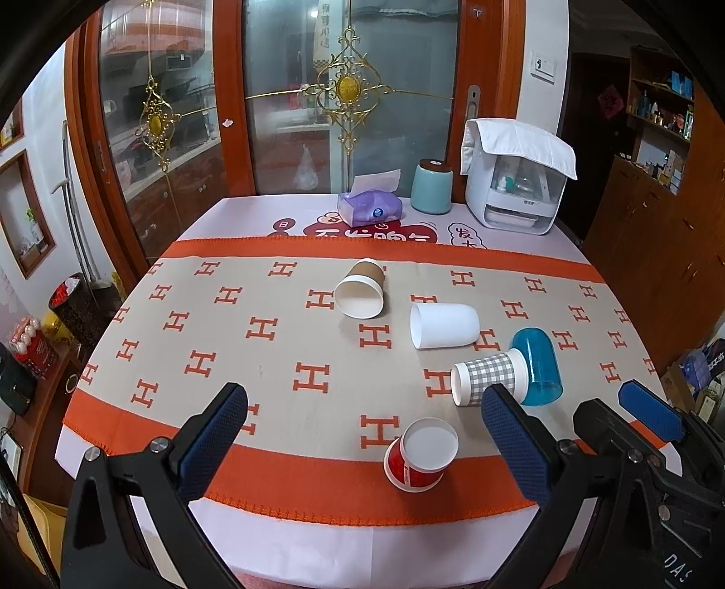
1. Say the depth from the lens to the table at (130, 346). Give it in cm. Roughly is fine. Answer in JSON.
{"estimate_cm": 37}
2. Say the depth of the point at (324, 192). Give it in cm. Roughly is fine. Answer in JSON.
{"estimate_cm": 84}
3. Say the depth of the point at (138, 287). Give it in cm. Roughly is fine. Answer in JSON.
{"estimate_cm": 48}
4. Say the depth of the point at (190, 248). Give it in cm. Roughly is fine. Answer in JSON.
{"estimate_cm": 58}
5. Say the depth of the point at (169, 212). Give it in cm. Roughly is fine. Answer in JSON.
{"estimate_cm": 96}
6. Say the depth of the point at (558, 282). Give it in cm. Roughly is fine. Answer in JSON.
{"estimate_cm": 53}
